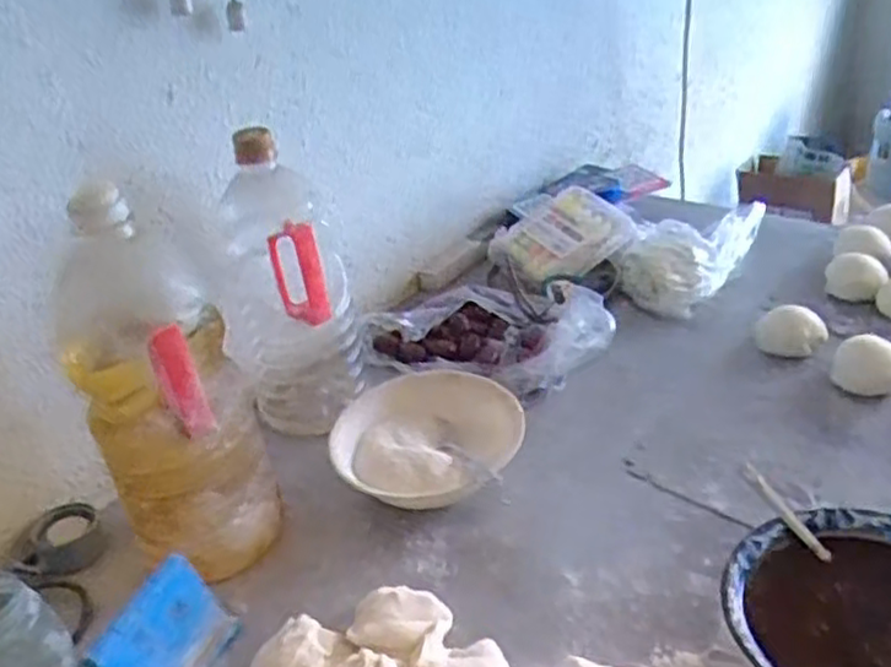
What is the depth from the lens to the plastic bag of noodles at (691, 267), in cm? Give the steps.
Edge pixels: (617, 262), (756, 236)
Real span parallel to the image plane ~ 17.3 cm
Apparent span = sqrt((756 - 617)**2 + (262 - 236)**2) = 141 px
Focal length ~ 850 px
Depth = focal length * real span / apparent span = 850 * 17.3 / 141 = 104.3 cm
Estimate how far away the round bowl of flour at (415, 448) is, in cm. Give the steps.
Edge pixels: (328, 437), (525, 437)
Real span parallel to the image plane ~ 17.7 cm
Apparent span = 525 - 328 = 197 px
Depth = focal length * real span / apparent span = 850 * 17.7 / 197 = 76.4 cm
